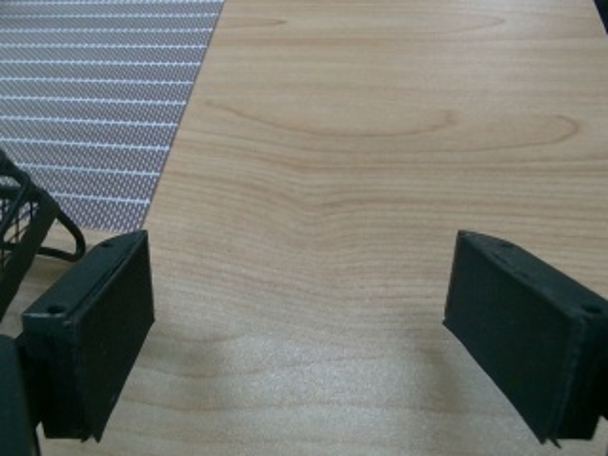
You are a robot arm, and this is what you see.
Tell me: pixel (x=151, y=126) or pixel (x=287, y=418), which is nearer the camera?
Answer: Pixel (x=287, y=418)
please estimate depth for pixel (x=390, y=111)
In m, please.
Answer: 0.167 metres
How far away from the viewer does pixel (x=546, y=67) sit (m)?
Answer: 0.177 metres
